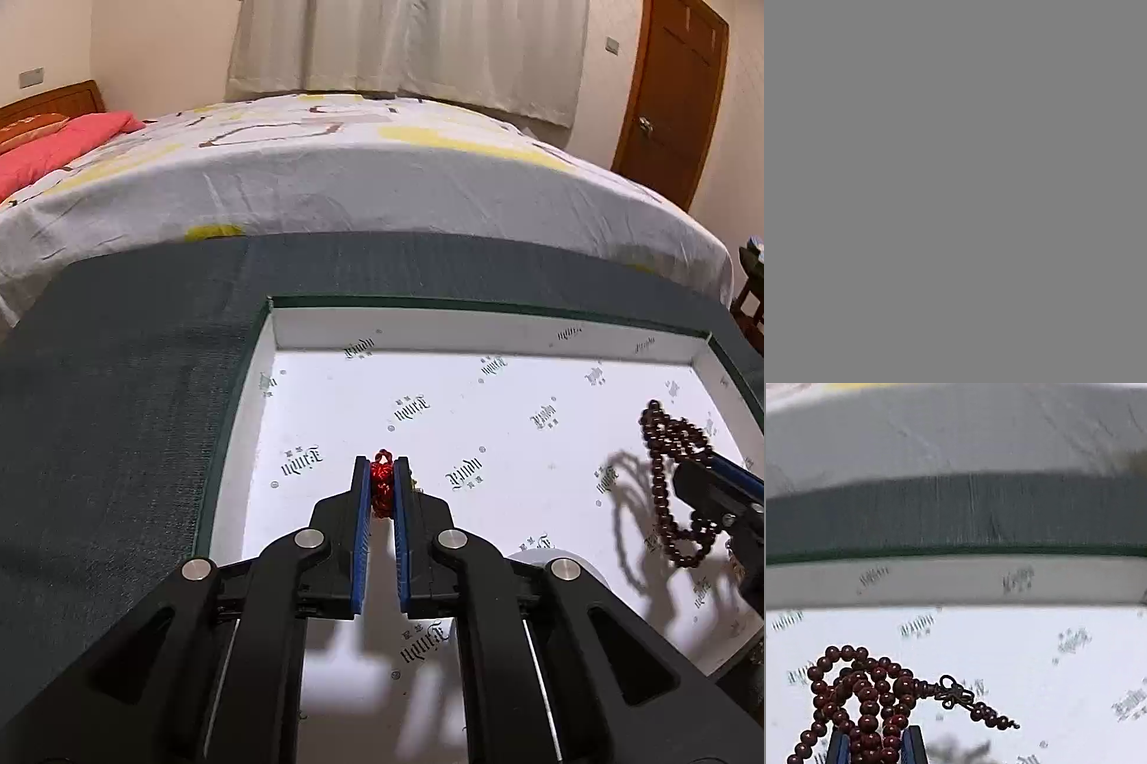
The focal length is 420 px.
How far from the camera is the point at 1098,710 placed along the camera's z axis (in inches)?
6.43

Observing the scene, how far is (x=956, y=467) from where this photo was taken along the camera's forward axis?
0.412 meters

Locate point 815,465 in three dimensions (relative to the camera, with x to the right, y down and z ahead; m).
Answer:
(-0.143, -0.118, 0.417)

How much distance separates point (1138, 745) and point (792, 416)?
16.63 inches

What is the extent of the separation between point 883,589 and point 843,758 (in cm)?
13.1

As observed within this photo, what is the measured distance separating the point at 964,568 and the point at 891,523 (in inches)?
5.46

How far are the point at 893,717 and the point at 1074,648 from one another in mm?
105

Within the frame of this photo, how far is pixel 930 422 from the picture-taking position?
0.399 meters

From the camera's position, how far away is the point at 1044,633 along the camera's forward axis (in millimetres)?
200

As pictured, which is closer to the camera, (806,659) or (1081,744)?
(1081,744)

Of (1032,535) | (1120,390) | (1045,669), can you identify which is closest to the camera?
(1045,669)

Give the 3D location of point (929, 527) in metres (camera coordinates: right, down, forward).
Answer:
(-0.021, -0.035, 0.321)

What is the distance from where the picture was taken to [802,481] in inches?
16.62

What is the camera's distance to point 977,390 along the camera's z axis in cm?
38.5

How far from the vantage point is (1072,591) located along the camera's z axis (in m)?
0.211

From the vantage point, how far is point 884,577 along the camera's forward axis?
0.213 metres

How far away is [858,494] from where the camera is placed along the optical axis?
1.262 feet

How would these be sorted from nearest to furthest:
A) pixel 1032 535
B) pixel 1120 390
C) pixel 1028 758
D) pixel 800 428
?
pixel 1028 758, pixel 1032 535, pixel 1120 390, pixel 800 428

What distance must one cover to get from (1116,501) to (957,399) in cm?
17.5

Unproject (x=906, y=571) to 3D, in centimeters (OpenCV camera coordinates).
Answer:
(-2.5, -0.1, 21.1)

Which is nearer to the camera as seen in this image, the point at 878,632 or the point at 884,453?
the point at 878,632

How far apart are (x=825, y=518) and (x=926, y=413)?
147 millimetres

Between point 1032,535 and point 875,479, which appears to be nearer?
point 1032,535
